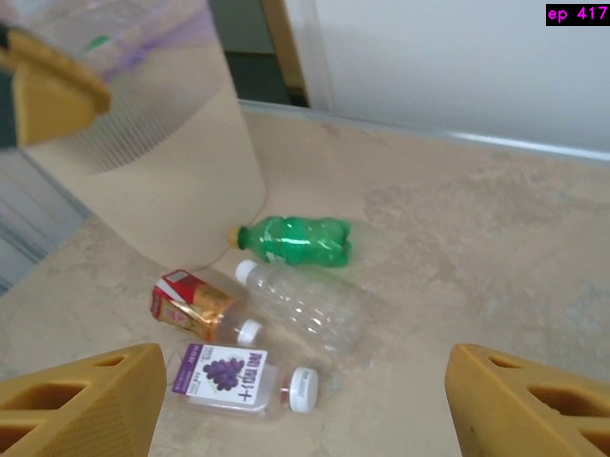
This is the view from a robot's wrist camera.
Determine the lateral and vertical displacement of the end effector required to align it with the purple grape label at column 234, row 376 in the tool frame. left 7.1 centimetres, down 22.7 centimetres
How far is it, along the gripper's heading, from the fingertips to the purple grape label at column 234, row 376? 19.4 centimetres
